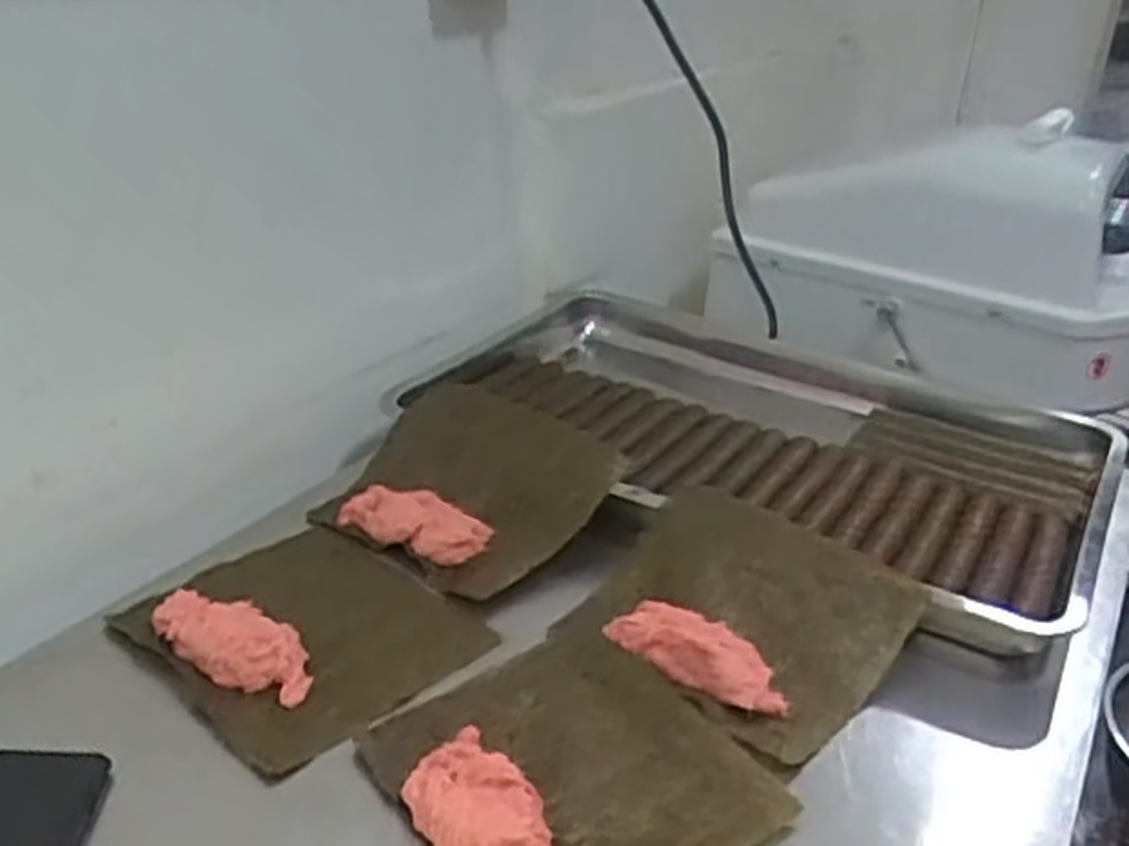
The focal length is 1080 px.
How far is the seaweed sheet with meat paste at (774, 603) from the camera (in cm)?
75.5
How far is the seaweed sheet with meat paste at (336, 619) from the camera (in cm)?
73.1
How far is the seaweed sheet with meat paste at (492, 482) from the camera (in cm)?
87.6
